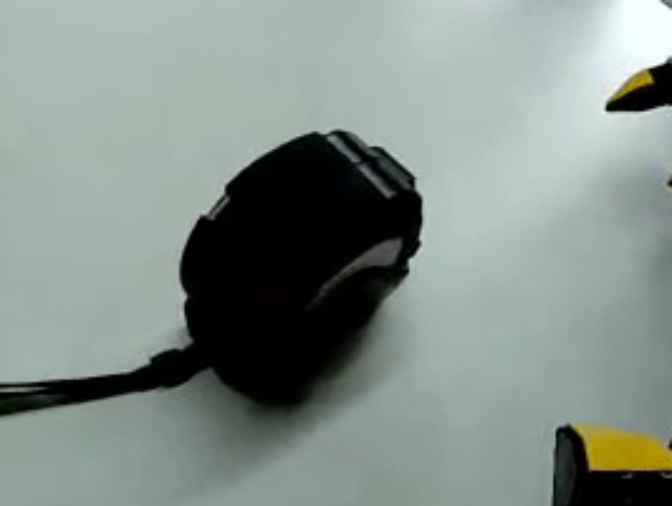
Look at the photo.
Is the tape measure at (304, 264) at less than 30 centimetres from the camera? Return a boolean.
True
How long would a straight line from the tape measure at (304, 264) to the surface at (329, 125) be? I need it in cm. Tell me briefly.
About 19.7 centimetres.
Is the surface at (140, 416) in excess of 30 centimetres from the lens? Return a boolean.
False
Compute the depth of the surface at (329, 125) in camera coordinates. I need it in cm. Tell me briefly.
That's 33.4 centimetres.
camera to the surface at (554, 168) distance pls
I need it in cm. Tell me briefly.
Roughly 39.1 centimetres from the viewpoint.
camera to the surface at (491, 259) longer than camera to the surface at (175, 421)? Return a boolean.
True
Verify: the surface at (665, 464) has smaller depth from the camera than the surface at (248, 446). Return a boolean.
True
